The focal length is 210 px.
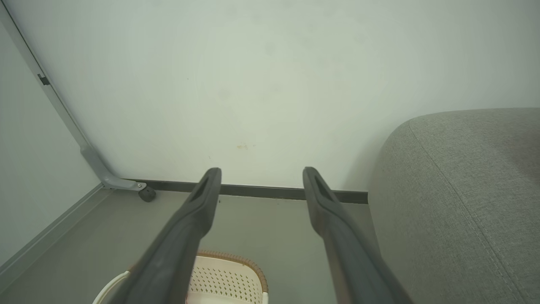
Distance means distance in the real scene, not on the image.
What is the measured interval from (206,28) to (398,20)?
0.407 m

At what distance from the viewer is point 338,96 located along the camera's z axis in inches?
19.59

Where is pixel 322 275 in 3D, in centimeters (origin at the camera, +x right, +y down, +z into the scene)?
(13.1, 26.6, 51.4)

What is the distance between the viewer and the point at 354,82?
0.471 metres

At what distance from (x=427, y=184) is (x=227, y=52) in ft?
1.619

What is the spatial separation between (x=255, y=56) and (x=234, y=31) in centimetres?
7.0

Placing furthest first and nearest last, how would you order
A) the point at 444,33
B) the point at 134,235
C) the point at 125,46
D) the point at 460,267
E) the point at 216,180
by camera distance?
the point at 134,235 → the point at 125,46 → the point at 444,33 → the point at 460,267 → the point at 216,180

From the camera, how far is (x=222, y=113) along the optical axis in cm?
60.1

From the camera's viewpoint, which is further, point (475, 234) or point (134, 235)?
point (134, 235)

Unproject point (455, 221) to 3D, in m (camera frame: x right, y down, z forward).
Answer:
(0.211, 0.061, 0.229)

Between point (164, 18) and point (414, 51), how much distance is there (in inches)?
22.20

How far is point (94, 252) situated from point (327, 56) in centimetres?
89.8

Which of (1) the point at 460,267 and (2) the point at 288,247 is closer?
(1) the point at 460,267

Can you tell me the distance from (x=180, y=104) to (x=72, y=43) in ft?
1.170

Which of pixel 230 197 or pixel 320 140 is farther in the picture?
pixel 230 197

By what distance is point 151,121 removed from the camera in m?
0.678

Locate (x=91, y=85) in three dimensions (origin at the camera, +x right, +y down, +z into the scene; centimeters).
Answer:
(-57.8, -26.7, 64.7)

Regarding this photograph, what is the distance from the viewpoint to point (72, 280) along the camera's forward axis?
58.4 cm

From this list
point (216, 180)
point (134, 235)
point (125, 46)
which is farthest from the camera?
point (134, 235)

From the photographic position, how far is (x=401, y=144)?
38.7cm

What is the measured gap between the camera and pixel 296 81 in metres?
0.502

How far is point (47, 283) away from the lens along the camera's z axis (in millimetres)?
584

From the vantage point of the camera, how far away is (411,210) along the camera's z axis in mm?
307
